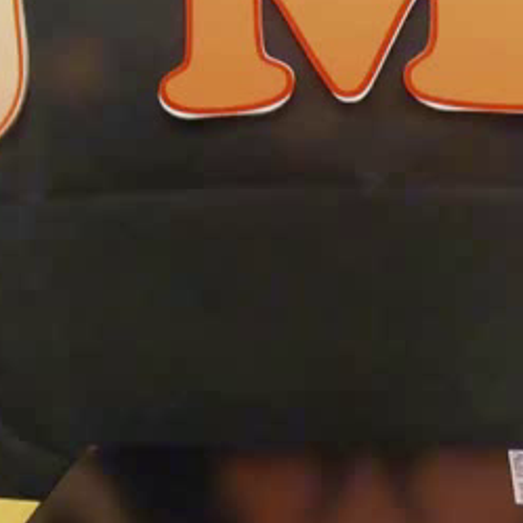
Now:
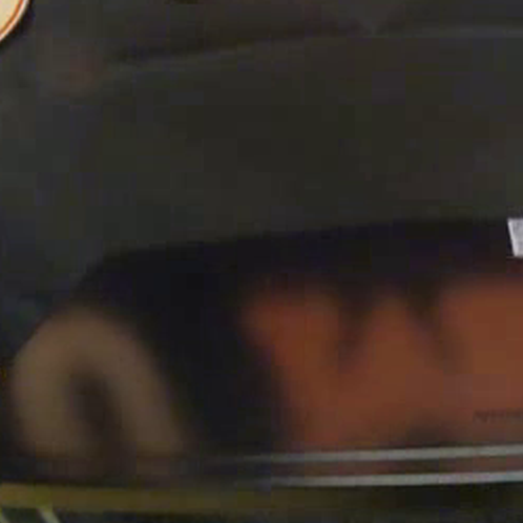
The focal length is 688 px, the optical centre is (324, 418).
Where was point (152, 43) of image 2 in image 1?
[146, 171]
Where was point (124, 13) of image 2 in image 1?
[120, 134]
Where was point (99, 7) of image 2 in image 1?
[95, 123]
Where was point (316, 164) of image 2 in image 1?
[302, 317]
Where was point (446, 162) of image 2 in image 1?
[435, 325]
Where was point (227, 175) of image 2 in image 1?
[211, 319]
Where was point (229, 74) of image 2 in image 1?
[223, 215]
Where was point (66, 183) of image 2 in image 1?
[44, 307]
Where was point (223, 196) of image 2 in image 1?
[204, 340]
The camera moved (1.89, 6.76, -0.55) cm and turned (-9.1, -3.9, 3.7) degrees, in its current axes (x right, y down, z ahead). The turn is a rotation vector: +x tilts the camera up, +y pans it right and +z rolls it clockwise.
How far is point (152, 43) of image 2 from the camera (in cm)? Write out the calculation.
Same point in image 1: (146, 171)
Lens distortion: too large to triangulate
Depth by eye ≈ 53.0 cm
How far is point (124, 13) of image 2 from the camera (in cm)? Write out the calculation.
Same point in image 1: (120, 134)
Lens distortion: too large to triangulate
Depth by eye ≈ 51.1 cm
